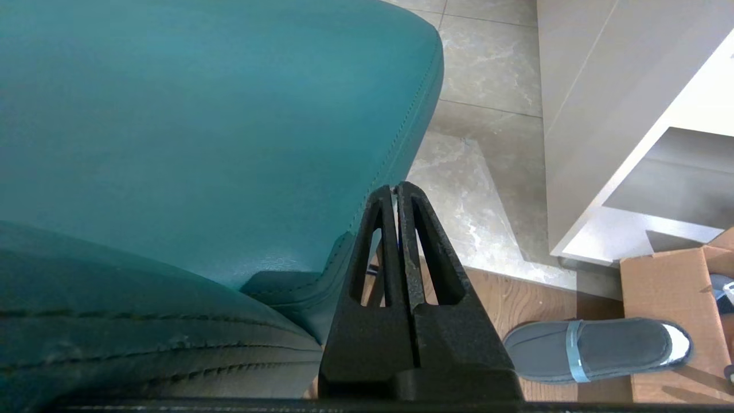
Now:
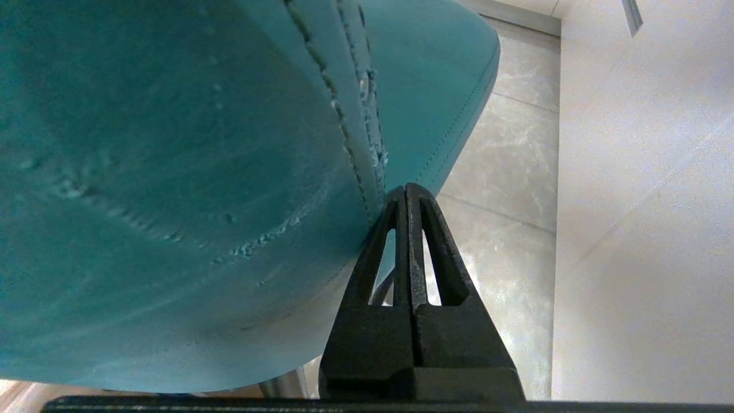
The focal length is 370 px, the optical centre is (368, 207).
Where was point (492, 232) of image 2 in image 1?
[492, 123]
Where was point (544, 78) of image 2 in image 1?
[522, 0]
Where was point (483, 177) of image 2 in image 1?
[478, 84]
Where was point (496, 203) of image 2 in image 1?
[492, 102]
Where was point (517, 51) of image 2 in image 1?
out of view
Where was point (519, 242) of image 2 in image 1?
[515, 128]
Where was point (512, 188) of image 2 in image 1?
[504, 90]
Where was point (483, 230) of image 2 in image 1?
[483, 123]
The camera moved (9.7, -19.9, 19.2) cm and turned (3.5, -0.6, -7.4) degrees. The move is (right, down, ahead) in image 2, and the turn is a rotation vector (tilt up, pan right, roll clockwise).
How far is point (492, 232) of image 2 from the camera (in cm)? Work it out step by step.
In image 1: (492, 123)
Lens distortion: small
Without the rotation = (492, 123) rotated by (-3.5, 0.6, 7.4) degrees = (503, 163)
Disparity in y = 163 - 232 = -69 px
Pixels from centre = 163 - 207 = -44 px
Depth = (focal length * move down - pixels from centre * move ahead) / disparity = (370 * (-19.9) - (-44) * 19.2) / (-69) = (-7363 - (-844.8)) / (-69) = -6518.2 / (-69) = 94.5 cm
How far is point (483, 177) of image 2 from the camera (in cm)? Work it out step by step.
In image 1: (478, 84)
Lens distortion: small
Without the rotation = (478, 84) rotated by (-3.5, 0.6, 7.4) degrees = (494, 123)
Disparity in y = 123 - 177 = -54 px
Pixels from centre = 123 - 207 = -84 px
Depth = (focal length * move down - pixels from centre * move ahead) / disparity = (370 * (-19.9) - (-84) * 19.2) / (-54) = (-7363 - (-1612.8)) / (-54) = -5750.2 / (-54) = 106.5 cm
